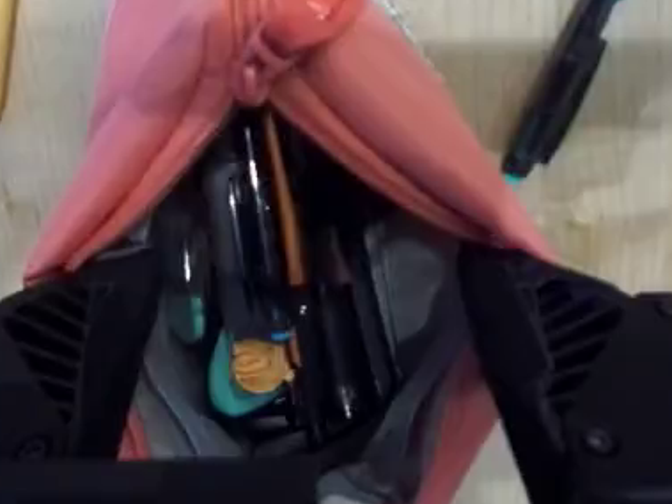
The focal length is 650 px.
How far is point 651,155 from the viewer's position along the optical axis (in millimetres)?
242

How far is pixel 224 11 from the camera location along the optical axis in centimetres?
17.5

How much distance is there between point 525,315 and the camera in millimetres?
150

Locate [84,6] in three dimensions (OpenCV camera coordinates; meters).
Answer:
(-0.092, -0.090, 0.229)

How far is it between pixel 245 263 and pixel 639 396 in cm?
12.9

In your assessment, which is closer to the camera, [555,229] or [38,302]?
[38,302]

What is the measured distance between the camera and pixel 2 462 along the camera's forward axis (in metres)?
0.102

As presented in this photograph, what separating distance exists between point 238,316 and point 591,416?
0.420 feet

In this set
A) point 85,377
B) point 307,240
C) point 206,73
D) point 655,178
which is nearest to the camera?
point 85,377

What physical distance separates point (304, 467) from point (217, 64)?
4.65 inches

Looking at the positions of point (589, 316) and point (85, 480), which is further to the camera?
point (589, 316)

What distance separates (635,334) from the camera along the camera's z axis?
136 mm

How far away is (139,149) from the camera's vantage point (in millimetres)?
180

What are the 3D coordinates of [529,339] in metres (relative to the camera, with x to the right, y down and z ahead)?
(0.042, 0.019, 0.144)

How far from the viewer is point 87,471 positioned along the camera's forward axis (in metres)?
0.100

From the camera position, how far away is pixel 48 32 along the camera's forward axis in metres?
0.233

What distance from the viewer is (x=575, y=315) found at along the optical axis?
0.486 feet

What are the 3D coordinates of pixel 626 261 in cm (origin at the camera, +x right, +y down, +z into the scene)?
(11.1, 0.3, 25.5)

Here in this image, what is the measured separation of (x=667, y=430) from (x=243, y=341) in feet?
0.453

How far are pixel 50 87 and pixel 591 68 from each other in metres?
0.197

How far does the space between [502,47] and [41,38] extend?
169mm

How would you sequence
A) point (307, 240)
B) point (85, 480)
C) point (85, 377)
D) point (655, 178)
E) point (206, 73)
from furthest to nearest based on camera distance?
point (655, 178) > point (307, 240) > point (206, 73) > point (85, 377) > point (85, 480)
